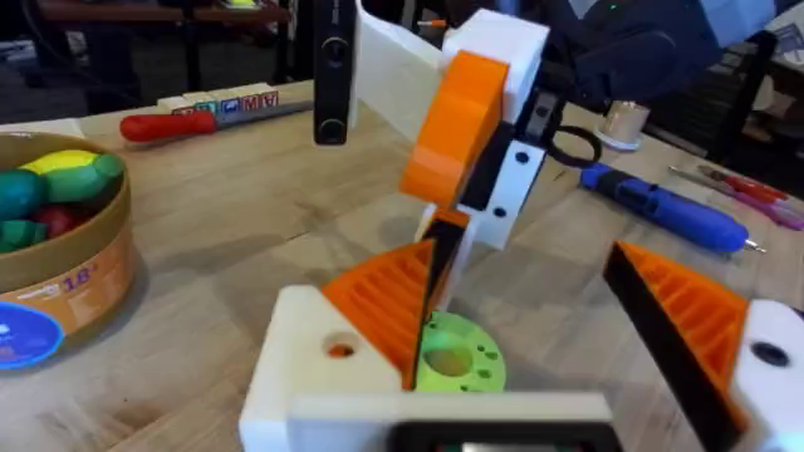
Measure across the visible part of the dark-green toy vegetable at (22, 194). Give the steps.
True size ≈ 2.8 cm
Opposite edges: (22, 170), (22, 216)
Size in pixels = 216 - 170 = 46 px
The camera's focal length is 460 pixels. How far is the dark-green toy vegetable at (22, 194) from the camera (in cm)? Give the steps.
Distance = focal length × true size / size in pixels = 460 × 2.8 / 46 = 28.0 cm
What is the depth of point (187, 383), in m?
0.30
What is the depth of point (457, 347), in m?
0.35
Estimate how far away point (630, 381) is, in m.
0.37
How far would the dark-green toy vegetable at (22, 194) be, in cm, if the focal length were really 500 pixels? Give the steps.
Distance = focal length × true size / size in pixels = 500 × 2.8 / 46 = 30.4 cm
